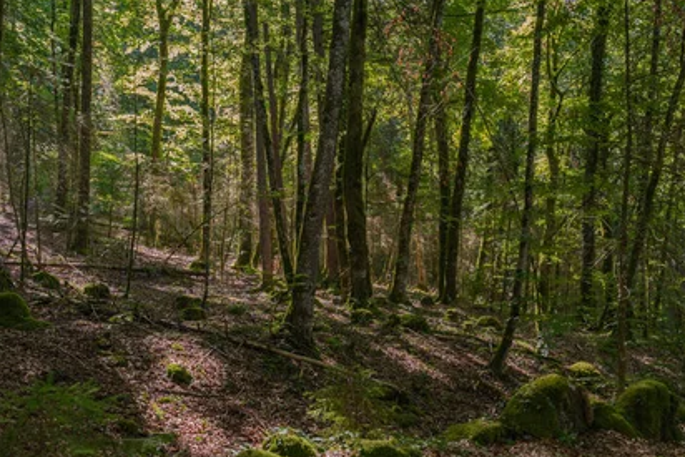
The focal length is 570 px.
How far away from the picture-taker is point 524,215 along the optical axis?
8.82 metres

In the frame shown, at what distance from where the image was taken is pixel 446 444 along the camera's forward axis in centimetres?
658

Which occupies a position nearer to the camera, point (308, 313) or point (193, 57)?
point (308, 313)

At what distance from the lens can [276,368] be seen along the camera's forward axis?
8.60 m

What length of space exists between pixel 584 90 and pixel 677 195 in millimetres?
7443

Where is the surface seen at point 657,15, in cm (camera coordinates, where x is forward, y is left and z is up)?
(850, -439, 298)

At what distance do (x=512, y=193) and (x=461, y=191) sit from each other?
5.66 metres

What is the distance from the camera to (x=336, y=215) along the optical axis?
15.1 metres

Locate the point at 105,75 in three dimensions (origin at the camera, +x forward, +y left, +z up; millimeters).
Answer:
(19901, 8449, 5443)

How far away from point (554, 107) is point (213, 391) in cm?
1319

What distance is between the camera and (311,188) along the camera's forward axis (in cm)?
874

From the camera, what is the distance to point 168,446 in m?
5.68

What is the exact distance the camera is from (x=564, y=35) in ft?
45.0

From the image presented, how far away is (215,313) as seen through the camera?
11169 mm

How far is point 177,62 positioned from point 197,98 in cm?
1278

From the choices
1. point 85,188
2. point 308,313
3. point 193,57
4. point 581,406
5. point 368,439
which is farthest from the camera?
point 193,57

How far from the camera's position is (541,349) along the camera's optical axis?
12274mm

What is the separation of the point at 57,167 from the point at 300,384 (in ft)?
39.6

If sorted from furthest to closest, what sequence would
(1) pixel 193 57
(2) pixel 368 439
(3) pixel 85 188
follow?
1. (1) pixel 193 57
2. (3) pixel 85 188
3. (2) pixel 368 439

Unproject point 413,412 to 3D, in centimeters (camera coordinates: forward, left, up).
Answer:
(809, -98, -259)

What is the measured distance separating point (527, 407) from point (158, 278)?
33.5ft

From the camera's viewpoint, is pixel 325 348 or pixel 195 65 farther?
pixel 195 65

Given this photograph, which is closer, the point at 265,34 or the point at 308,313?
the point at 308,313
